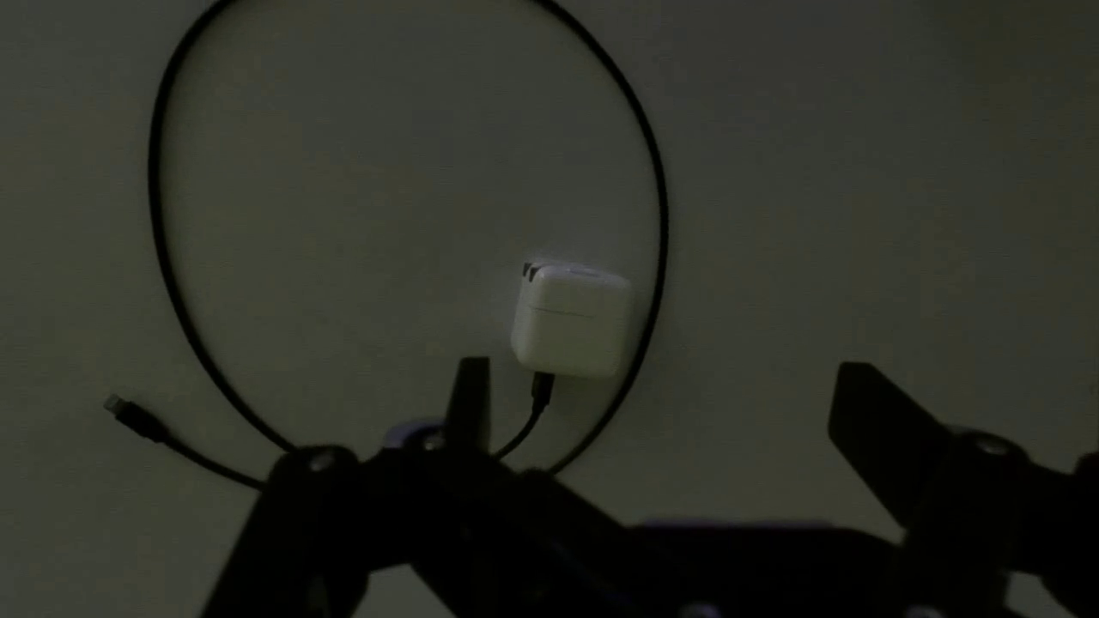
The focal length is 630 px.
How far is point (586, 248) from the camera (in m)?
0.293
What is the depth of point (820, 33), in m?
0.294
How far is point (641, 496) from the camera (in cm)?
33.2
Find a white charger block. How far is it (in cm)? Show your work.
Pixel: (573, 297)
Endpoints: (561, 375), (581, 265)
Size in the image = √((581 - 561)² + (375 - 265)²) = 112 px
Actual size ≈ 5.0 cm
Depth = focal length · actual size / size in the image = 630 · 5.0 / 112 = 28.1 cm
